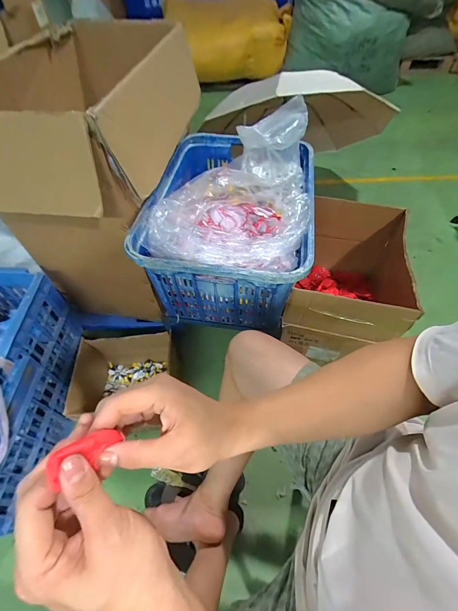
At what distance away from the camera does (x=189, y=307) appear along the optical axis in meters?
0.827

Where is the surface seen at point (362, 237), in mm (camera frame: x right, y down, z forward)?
(524, -267, 1129)

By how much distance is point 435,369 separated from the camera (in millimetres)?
267

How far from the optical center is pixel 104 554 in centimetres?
18.2

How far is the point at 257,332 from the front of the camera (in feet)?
2.068

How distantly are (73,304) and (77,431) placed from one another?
3.196 ft

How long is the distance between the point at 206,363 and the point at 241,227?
56.4cm

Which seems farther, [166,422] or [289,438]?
[289,438]

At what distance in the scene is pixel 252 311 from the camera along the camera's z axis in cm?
79.2

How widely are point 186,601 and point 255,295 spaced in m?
0.575

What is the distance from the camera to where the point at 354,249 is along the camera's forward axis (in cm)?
119.7

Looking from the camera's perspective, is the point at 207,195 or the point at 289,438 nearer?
the point at 289,438

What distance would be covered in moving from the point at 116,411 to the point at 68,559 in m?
0.090

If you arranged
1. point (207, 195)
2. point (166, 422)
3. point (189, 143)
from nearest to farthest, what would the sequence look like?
point (166, 422) < point (207, 195) < point (189, 143)

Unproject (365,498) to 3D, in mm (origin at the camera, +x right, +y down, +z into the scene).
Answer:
(128, 182, 270)

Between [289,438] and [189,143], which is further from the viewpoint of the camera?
[189,143]

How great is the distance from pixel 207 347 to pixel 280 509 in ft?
1.860

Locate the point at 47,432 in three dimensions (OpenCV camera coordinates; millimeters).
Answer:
(-563, 392, 891)

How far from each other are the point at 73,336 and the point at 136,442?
0.945 meters

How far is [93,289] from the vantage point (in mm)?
941

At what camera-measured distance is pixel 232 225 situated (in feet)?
2.482

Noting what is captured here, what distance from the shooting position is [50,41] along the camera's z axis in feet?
2.891

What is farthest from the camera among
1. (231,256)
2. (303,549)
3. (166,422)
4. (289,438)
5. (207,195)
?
(207,195)
